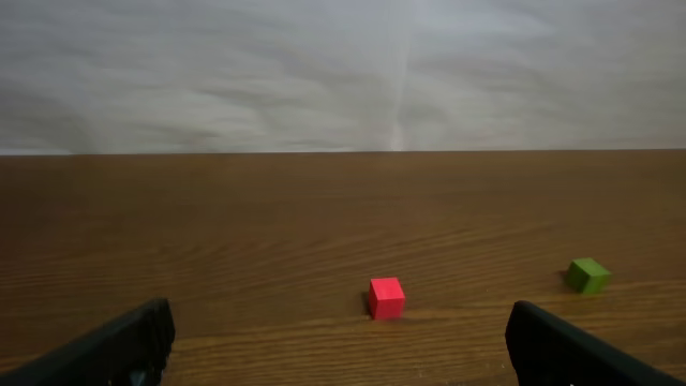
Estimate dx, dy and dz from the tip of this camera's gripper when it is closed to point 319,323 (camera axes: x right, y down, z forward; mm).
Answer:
(-15, 81, 217)

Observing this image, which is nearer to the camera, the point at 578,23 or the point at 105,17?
the point at 105,17

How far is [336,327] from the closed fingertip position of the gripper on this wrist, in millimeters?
230

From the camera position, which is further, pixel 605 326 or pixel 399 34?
pixel 399 34

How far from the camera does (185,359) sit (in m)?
0.273

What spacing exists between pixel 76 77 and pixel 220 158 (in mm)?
235

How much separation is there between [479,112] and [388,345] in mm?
528

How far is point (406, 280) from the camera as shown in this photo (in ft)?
1.217

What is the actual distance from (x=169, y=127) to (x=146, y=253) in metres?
0.278

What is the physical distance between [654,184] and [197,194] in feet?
2.640

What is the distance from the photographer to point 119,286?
33.4cm

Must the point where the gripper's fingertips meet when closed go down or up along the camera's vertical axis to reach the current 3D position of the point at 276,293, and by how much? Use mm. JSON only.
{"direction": "down", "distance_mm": 62}

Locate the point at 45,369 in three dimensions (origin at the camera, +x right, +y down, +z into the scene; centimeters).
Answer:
(-5.3, 3.2, 6.3)

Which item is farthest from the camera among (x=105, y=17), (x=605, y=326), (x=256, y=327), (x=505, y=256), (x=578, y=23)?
(x=578, y=23)

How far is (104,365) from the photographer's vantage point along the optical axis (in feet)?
0.243

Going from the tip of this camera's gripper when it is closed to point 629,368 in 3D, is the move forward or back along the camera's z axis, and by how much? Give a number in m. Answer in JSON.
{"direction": "back", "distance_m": 0.035}

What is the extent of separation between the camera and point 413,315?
1.078 feet

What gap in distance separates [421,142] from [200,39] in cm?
42.7

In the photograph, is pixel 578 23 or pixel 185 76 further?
pixel 578 23

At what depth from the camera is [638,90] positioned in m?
0.712

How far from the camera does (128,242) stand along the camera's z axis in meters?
0.389

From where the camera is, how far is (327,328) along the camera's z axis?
0.309 meters

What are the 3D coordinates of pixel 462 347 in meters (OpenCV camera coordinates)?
(0.110, 0.134, 0.301)

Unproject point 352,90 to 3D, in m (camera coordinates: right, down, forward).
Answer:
(0.027, -0.181, 0.606)

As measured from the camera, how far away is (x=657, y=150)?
81.2 centimetres

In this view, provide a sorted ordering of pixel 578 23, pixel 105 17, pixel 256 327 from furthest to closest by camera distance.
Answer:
pixel 578 23 > pixel 105 17 > pixel 256 327

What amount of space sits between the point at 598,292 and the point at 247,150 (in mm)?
546
